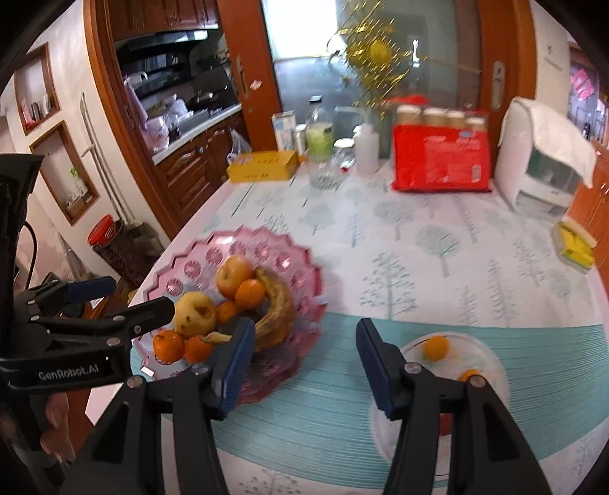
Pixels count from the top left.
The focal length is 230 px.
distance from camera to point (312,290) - 27.5 centimetres
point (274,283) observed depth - 29.8 centimetres
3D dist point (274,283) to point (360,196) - 31.0 centimetres
